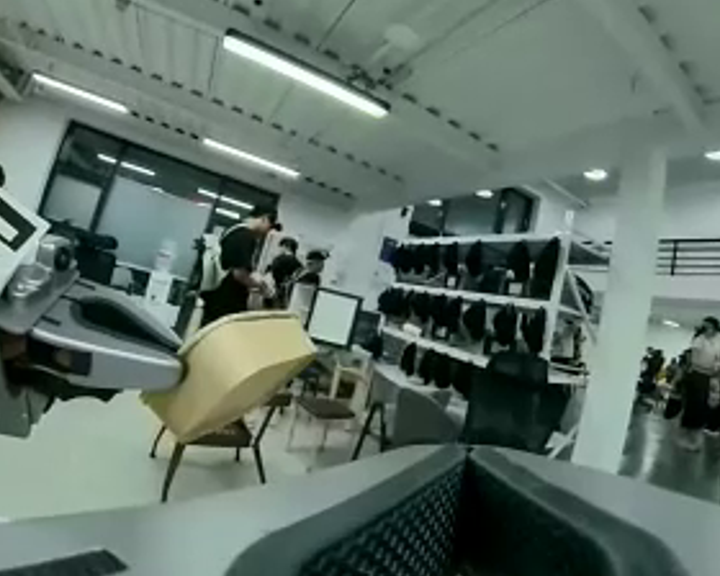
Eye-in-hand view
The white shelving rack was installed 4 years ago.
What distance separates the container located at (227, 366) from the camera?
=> 1.0 ft
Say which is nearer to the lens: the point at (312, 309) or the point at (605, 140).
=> The point at (605, 140)
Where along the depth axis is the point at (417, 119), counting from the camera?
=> 10.7 ft
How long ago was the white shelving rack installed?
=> 4 years ago
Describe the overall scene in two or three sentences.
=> This is a large, bright indoor space with a white ceiling, long strip lights and a pale pillar. A yellowish object is at the end of a grey arm on the left, with chairs and a screen behind it. Several people are standing in the background, and rows of dark items fill a white shelving rack.
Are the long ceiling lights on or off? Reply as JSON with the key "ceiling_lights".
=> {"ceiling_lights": "on"}
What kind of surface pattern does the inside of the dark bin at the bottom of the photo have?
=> A mesh-like grid
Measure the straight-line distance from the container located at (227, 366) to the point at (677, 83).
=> 8.4 ft
